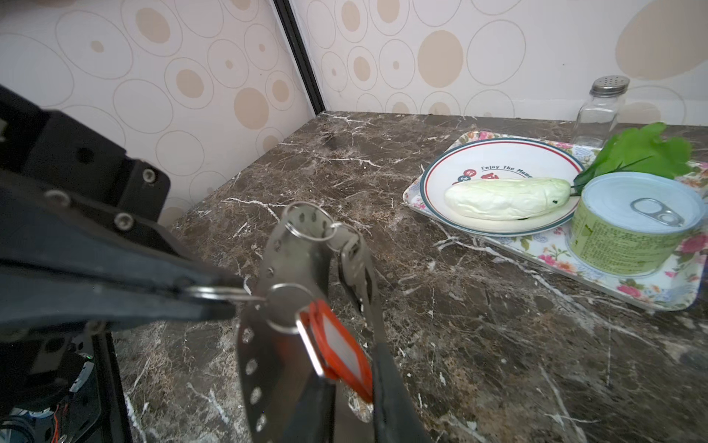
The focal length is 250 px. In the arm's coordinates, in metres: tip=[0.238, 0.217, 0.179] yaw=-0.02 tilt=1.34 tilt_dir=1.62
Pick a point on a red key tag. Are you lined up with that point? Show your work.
Red key tag: at (338, 347)
Spot straight below the gripper: (354, 361)
Offset right in the image ≈ -0.001 m
Offset up in the image ≈ -0.003 m
Image right, in the arm's axes = (cos(yaw), sin(yaw)) = (cos(-0.02), sin(-0.02)) = (1.000, -0.020)
Image up, in the arm's axes = (-sin(yaw), cos(yaw)) = (0.020, 1.000)
Move = offset right × image right + offset up × image up = -0.001 × (1.000, -0.020) + (-0.003) × (0.020, 1.000) = (-0.001, -0.003) m
Target = tip + move = (0.238, 0.217) + (-0.001, -0.003) = (0.237, 0.214) m
Length of the move = √((-0.001)² + (-0.003)²) = 0.003 m
Lined up (within 0.02 m)? 0.003 < 0.02, so yes
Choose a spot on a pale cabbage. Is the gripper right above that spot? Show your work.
Pale cabbage: at (505, 196)
Spot straight below the gripper: (354, 361)
Offset right in the image ≈ 0.148 m
Offset up in the image ≈ 0.196 m
Image right, in the arm's axes = (cos(yaw), sin(yaw)) = (cos(-0.02), sin(-0.02)) = (1.000, -0.020)
Image up, in the arm's axes = (-sin(yaw), cos(yaw)) = (0.020, 1.000)
Move = offset right × image right + offset up × image up = 0.148 × (1.000, -0.020) + 0.196 × (0.020, 1.000) = (0.152, 0.193) m
Target = tip + move = (0.238, 0.217) + (0.152, 0.193) = (0.390, 0.410) m
Length of the move = √(0.152² + 0.193²) = 0.246 m
Lined up (within 0.02 m)? 0.246 ≥ 0.02, so no
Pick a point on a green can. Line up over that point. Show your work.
Green can: at (632, 222)
Spot straight below the gripper: (354, 361)
Offset right in the image ≈ 0.217 m
Offset up in the image ≈ 0.121 m
Image right, in the arm's axes = (cos(yaw), sin(yaw)) = (cos(-0.02), sin(-0.02)) = (1.000, -0.020)
Image up, in the arm's axes = (-sin(yaw), cos(yaw)) = (0.020, 1.000)
Move = offset right × image right + offset up × image up = 0.217 × (1.000, -0.020) + 0.121 × (0.020, 1.000) = (0.219, 0.117) m
Target = tip + move = (0.238, 0.217) + (0.219, 0.117) = (0.457, 0.334) m
Length of the move = √(0.219² + 0.117²) = 0.248 m
Already lined up (within 0.02 m)? 0.248 ≥ 0.02, so no
